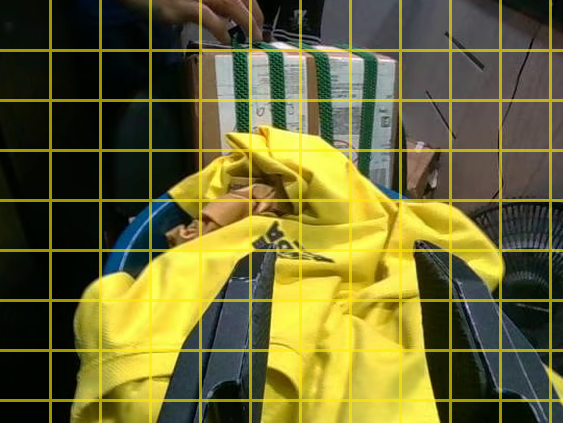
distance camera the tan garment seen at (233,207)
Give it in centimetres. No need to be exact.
The depth of the tan garment seen at (233,207) is 38cm.
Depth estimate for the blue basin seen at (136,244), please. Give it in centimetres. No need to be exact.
From the viewpoint of this photo, the blue basin seen at (136,244) is 37cm away.
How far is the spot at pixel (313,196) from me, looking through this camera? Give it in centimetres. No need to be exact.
Along the camera's viewing axis, the spot at pixel (313,196) is 39cm out.
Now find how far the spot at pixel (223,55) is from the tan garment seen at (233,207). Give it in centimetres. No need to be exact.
The distance of the tan garment seen at (233,207) from the spot at pixel (223,55) is about 18cm.
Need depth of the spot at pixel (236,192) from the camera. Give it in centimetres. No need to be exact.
In this image, the depth of the spot at pixel (236,192) is roughly 40cm.
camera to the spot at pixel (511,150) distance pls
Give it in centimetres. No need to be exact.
The distance from the camera to the spot at pixel (511,150) comes out to 99cm.
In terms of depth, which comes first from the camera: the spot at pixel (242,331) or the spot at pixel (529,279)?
Weighing the spot at pixel (242,331) against the spot at pixel (529,279) for camera distance, the nearer is the spot at pixel (242,331).
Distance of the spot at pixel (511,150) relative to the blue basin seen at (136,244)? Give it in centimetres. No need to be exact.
As the crow flies, the blue basin seen at (136,244) to the spot at pixel (511,150) is 93cm.
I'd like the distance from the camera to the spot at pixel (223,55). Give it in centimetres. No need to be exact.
The estimated depth of the spot at pixel (223,55) from the camera is 45cm.
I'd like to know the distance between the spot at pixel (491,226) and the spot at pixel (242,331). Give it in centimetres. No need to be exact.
Measured in 3D, the distance from the spot at pixel (491,226) to the spot at pixel (242,331) is 67cm.
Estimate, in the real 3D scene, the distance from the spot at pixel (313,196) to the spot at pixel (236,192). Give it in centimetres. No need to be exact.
Taking depth into account, the spot at pixel (313,196) and the spot at pixel (236,192) are 7cm apart.
